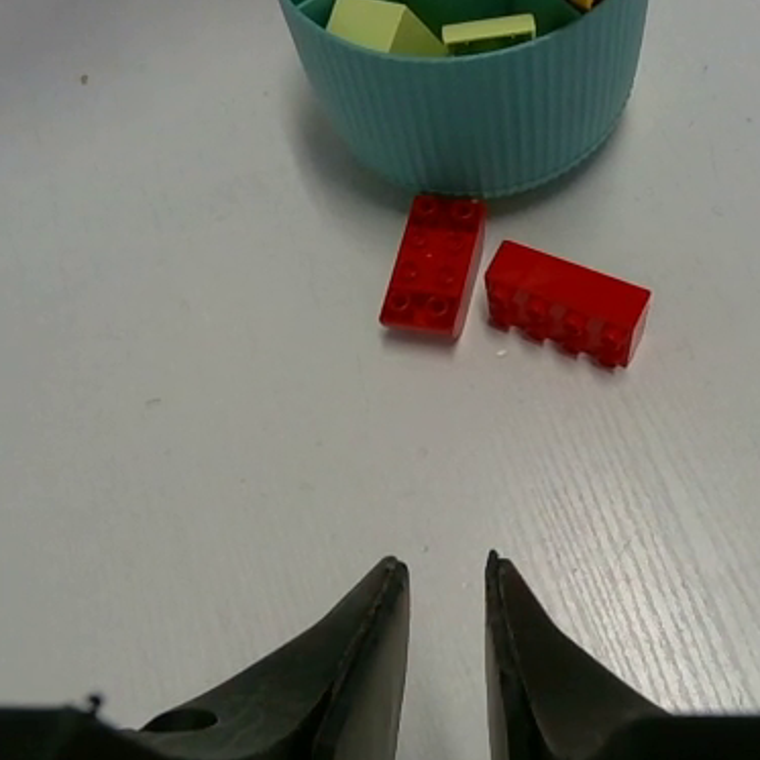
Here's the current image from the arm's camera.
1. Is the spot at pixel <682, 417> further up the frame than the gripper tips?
Yes
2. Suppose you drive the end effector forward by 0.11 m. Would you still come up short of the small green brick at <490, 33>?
Yes
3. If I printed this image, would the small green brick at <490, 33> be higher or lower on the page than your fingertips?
Higher
